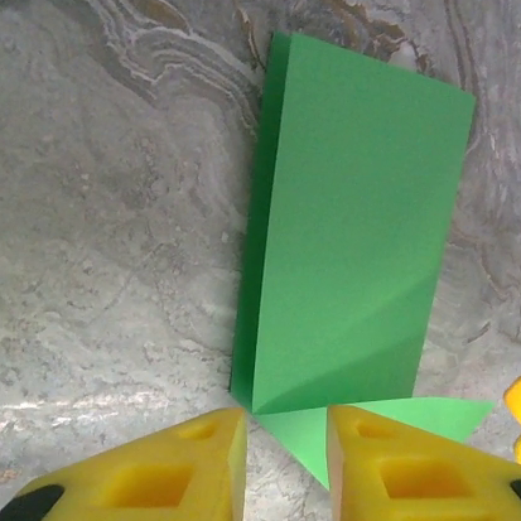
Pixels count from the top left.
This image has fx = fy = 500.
the green paper at column 302, row 434 depth along approach from the jaw tips - 4.7 centimetres.
the green paper at column 302, row 434 vertical alignment error from the tool axis, hand camera - Down: 5.0 centimetres.
the green paper at column 302, row 434 offset left or right of the gripper - Right: 0.6 centimetres.
